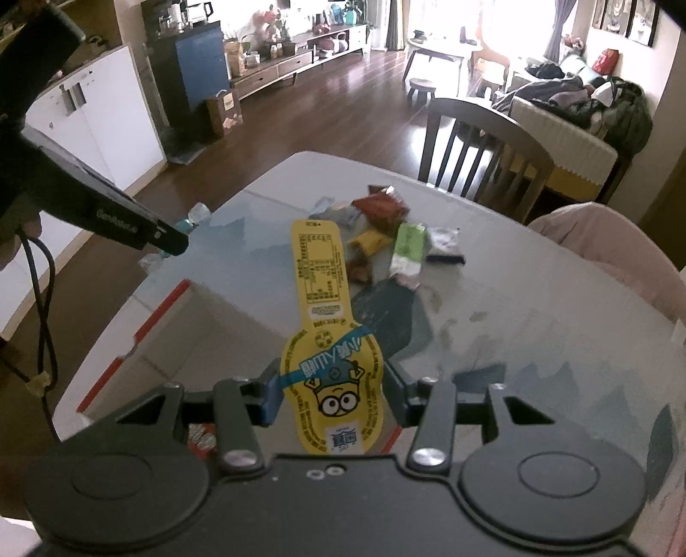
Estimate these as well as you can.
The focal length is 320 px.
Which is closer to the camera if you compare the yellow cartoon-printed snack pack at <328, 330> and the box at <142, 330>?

the yellow cartoon-printed snack pack

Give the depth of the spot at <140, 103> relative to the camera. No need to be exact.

142 centimetres

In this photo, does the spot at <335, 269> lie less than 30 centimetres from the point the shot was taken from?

yes

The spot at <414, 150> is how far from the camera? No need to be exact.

200 centimetres

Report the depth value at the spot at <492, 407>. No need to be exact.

7 centimetres

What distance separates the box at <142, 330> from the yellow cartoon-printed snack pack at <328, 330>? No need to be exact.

26 centimetres

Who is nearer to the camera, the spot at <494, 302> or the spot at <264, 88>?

the spot at <494, 302>

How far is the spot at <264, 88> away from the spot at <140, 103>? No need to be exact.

145 centimetres

